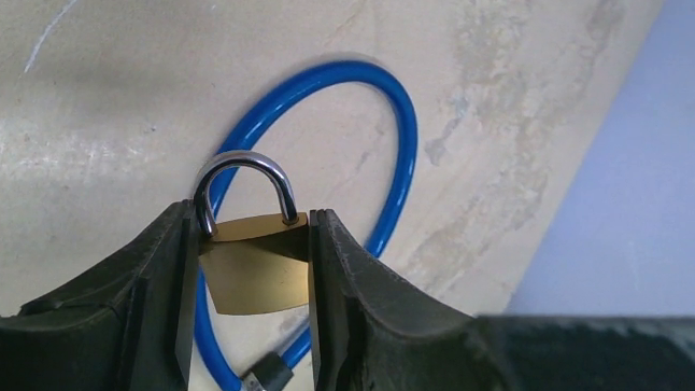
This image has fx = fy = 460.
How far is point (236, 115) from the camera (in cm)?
22.7
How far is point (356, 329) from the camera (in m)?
0.065
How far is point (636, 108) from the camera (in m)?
0.588
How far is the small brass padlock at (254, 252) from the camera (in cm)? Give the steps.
Actual size ≈ 5.5 cm
Opposite edges: (245, 151), (260, 313)
Size in the image = √((260 - 245)² + (313 - 151)²) = 163 px
Distance from the camera = focal length × actual size / size in the image = 460 × 5.5 / 163 = 15.5 cm
